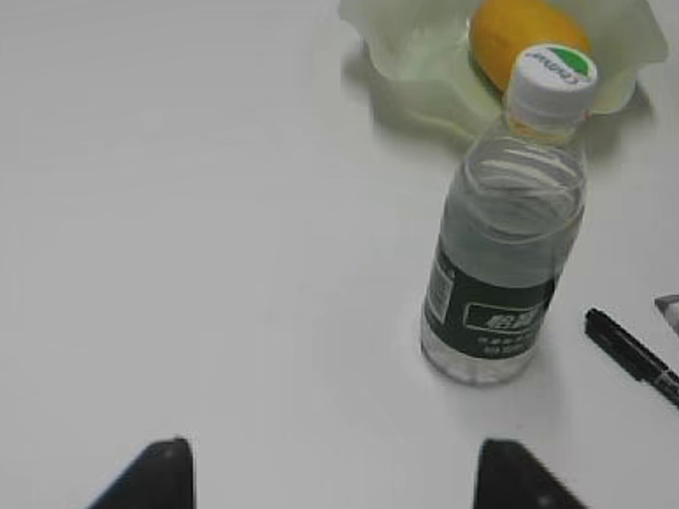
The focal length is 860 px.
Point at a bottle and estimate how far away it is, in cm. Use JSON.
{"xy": [516, 193], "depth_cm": 33.6}
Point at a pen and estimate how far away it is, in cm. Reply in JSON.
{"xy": [618, 343], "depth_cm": 42.9}
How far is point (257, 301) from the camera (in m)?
0.450
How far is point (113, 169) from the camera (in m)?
0.519
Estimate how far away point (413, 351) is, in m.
0.429
